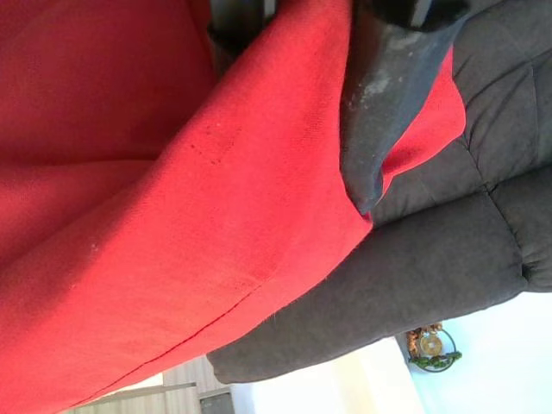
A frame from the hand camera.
| which nearer the surface at (168, 340) vs the surface at (484, 71) | The surface at (168, 340). |
| Euclidean the surface at (168, 340)–the surface at (308, 221) | 1.9 inches. |
| farther of the surface at (101, 80) and the surface at (245, 221) | The surface at (101, 80). |
| the surface at (113, 124) to the surface at (245, 221) dist | 2.0 inches. |
| the surface at (308, 221) camera range | 2.5 inches. |
